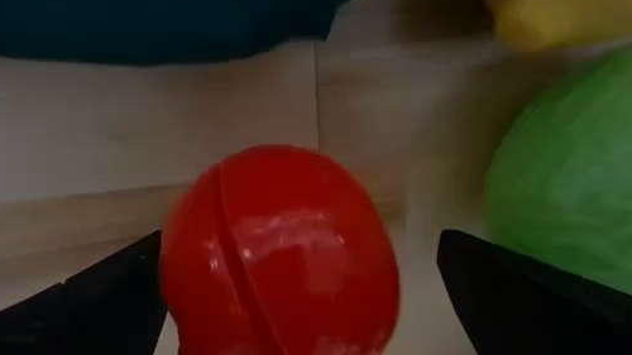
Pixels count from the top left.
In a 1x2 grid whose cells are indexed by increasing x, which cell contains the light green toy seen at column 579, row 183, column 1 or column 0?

column 1

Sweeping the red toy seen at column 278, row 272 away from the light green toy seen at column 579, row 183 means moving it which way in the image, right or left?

left

